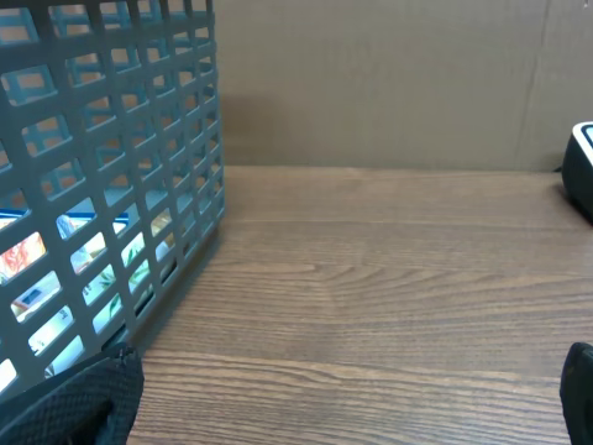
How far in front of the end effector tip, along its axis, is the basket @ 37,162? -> 9.8 cm
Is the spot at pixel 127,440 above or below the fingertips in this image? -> below
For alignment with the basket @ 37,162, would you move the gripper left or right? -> left
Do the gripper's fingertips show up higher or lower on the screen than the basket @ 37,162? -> lower
